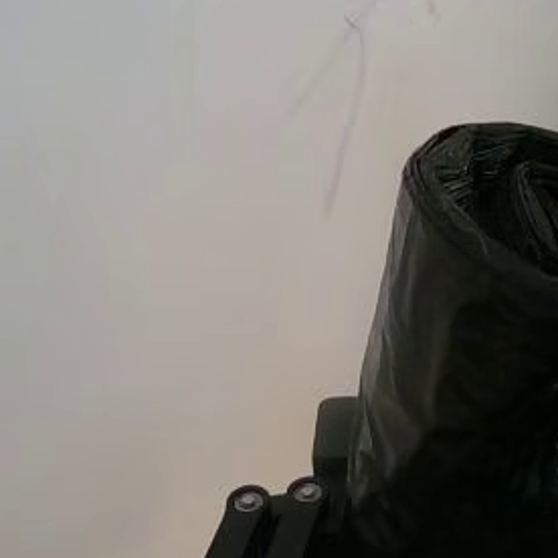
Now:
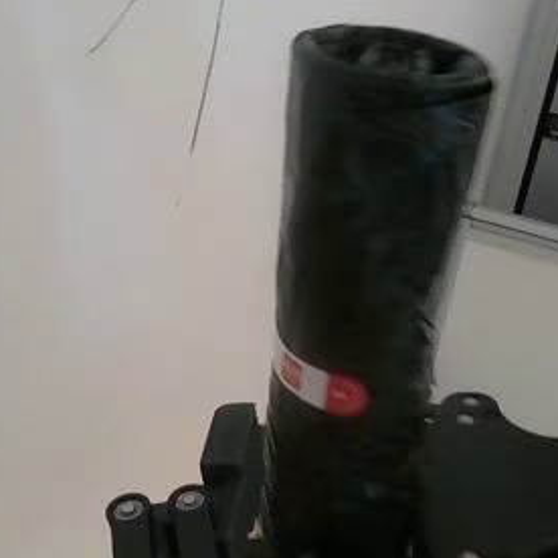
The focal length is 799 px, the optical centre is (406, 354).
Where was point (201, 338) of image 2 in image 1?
[318, 372]
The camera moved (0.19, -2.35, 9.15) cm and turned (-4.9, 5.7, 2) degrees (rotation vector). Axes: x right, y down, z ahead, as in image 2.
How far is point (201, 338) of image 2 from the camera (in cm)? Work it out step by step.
Match in image 1: (318, 372)
Lens distortion: small
Corrected for the turn = (318, 372) rotated by (4.9, -5.7, -2) degrees = (236, 308)
Disparity in x = 236 - 201 = 35 px
Pixels from centre = 236 - 406 = -170 px
Depth = (focal length * move right - pixels from centre * move ahead) / disparity = (799 * 0.19 - (-170) * 9.15) / 35 = (151.81 - (-1555.5)) / 35 = 1707.31 / 35 = 48.8 cm
